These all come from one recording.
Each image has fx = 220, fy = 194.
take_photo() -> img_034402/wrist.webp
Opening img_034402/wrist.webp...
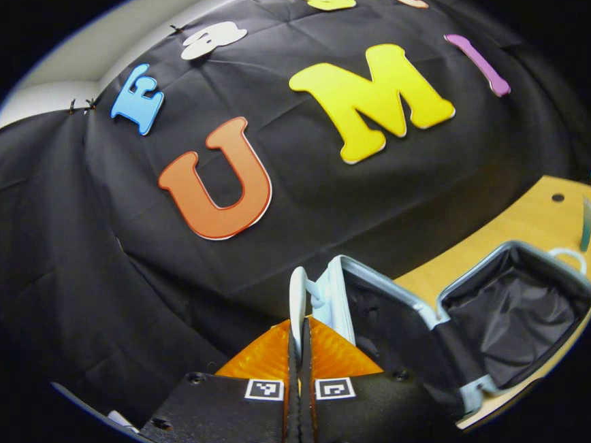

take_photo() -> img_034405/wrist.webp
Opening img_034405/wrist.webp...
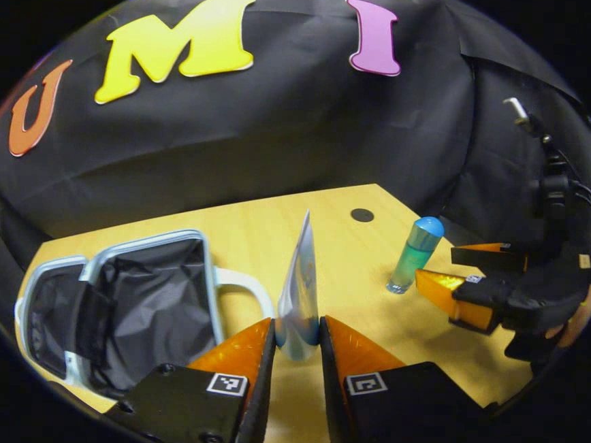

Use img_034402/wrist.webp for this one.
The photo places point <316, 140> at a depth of 0.43 m.
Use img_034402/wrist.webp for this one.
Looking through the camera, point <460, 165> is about 0.38 m away.
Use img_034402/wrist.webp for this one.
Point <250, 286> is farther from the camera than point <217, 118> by 0.07 m.
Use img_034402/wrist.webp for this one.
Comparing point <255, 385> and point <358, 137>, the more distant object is point <358, 137>.
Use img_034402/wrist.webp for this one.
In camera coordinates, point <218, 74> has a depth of 0.43 m.
